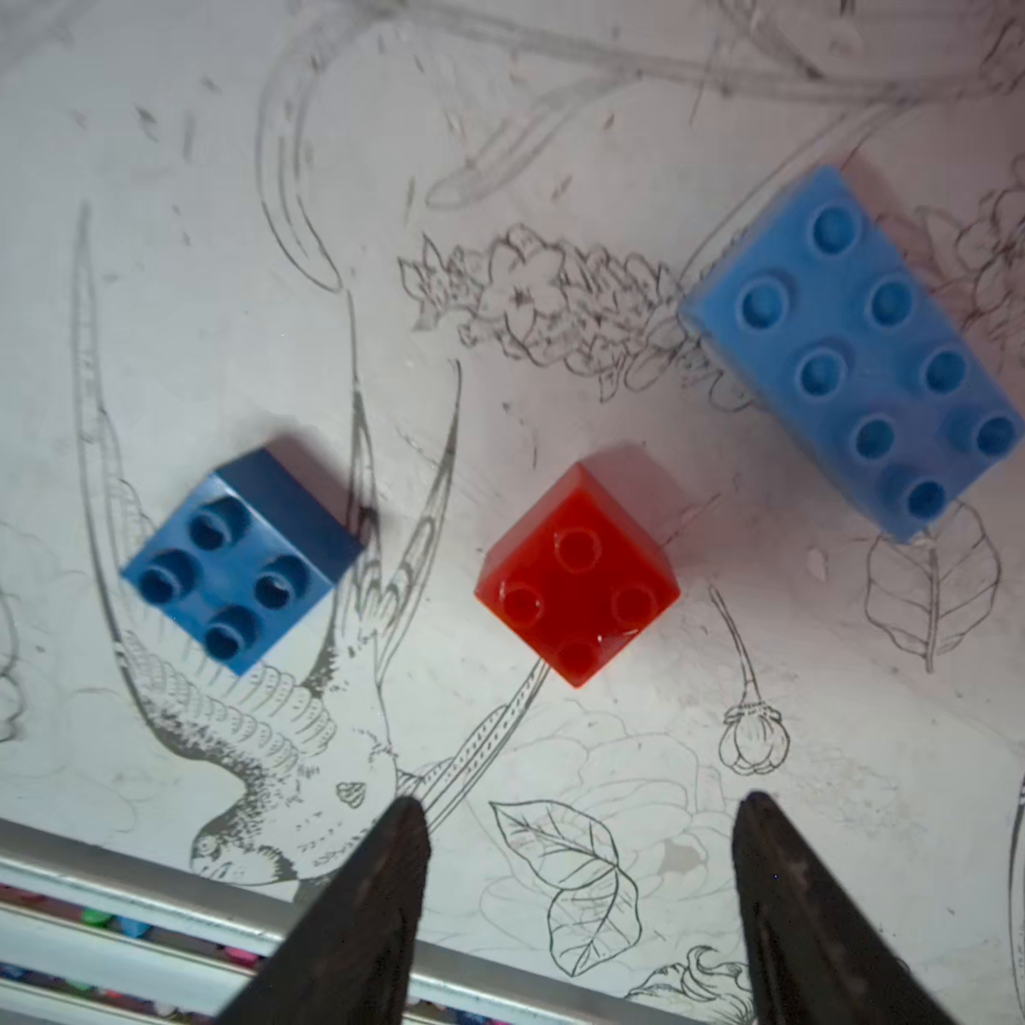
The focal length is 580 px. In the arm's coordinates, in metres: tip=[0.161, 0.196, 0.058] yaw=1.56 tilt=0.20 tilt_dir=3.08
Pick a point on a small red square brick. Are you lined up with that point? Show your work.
Small red square brick: pixel (575, 585)
Going straight down, the gripper lands at: (584, 701)
Offset right in the image ≈ -0.002 m
Offset up in the image ≈ 0.027 m
Image right, in the arm's axes = (cos(yaw), sin(yaw)) = (cos(1.56), sin(1.56)) = (0.011, 1.000)
Image up, in the arm's axes = (-sin(yaw), cos(yaw)) = (-1.000, 0.011)
Move = offset right · image right + offset up · image up = -0.002 · (0.011, 1.000) + 0.027 · (-1.000, 0.011) = (-0.027, -0.002) m
Target = tip + move = (0.161, 0.196) + (-0.027, -0.002) = (0.134, 0.194) m
Distance to move = √((-0.027)² + (-0.002)²) = 0.027 m
Lined up (within 0.02 m)? 0.027 ≥ 0.02, so no
